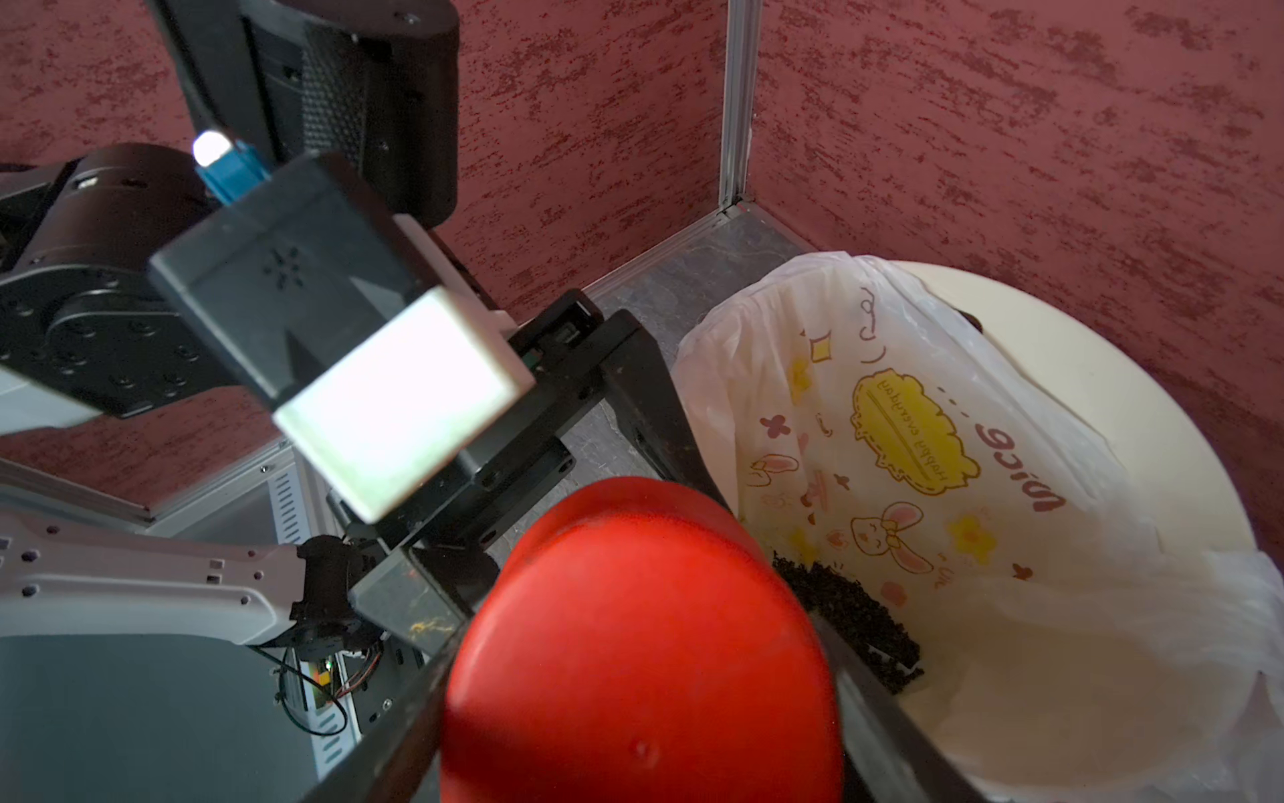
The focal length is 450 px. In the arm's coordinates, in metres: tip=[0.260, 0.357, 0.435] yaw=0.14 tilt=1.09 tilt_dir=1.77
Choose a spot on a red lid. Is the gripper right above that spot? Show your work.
Red lid: at (639, 678)
Where the gripper would land: (637, 650)
Gap right in the picture: about 0.003 m
Gap up in the picture: about -0.007 m
Picture right, in the arm's axes = (cos(yaw), sin(yaw)) = (cos(0.14), sin(0.14)) = (0.990, 0.140)
Picture up, in the arm's axes = (-sin(yaw), cos(yaw)) = (-0.140, 0.990)
Move = gap right * picture right + gap up * picture up = 0.003 * (0.990, 0.140) + (-0.007) * (-0.140, 0.990) = (0.004, -0.007) m
Goal = tip + move = (0.260, 0.357) + (0.004, -0.007) = (0.264, 0.350) m
Distance to move = sqrt(0.004^2 + (-0.007)^2) = 0.008 m
Lined up (within 0.02 m)? 0.008 < 0.02, so yes
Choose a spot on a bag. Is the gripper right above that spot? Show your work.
Bag: at (898, 466)
Where the gripper would land: (637, 650)
Gap right in the picture: about 0.182 m
Gap up in the picture: about 0.151 m
Picture right, in the arm's axes = (cos(yaw), sin(yaw)) = (cos(0.14), sin(0.14)) = (0.990, 0.140)
Picture up, in the arm's axes = (-sin(yaw), cos(yaw)) = (-0.140, 0.990)
Move = gap right * picture right + gap up * picture up = 0.182 * (0.990, 0.140) + 0.151 * (-0.140, 0.990) = (0.159, 0.175) m
Goal = tip + move = (0.260, 0.357) + (0.159, 0.175) = (0.419, 0.532) m
Distance to move = sqrt(0.159^2 + 0.175^2) = 0.236 m
Lined up (within 0.02 m)? 0.236 >= 0.02, so no
